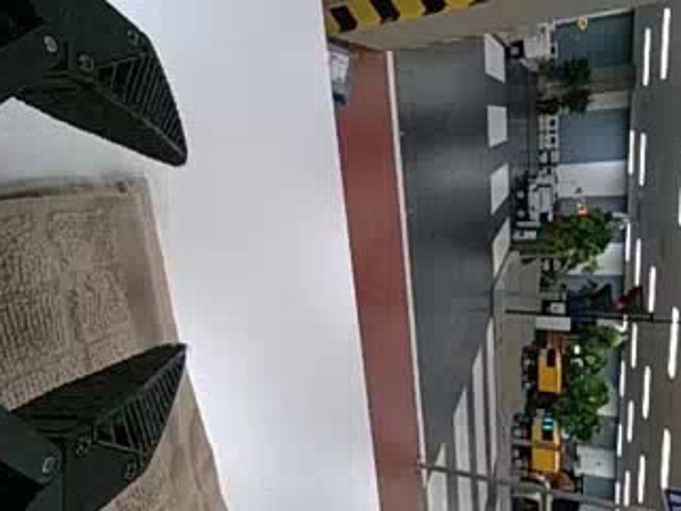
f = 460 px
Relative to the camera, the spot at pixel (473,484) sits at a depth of 516 cm.
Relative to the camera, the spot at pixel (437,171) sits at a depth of 381 cm.
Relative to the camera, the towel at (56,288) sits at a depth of 18 cm.
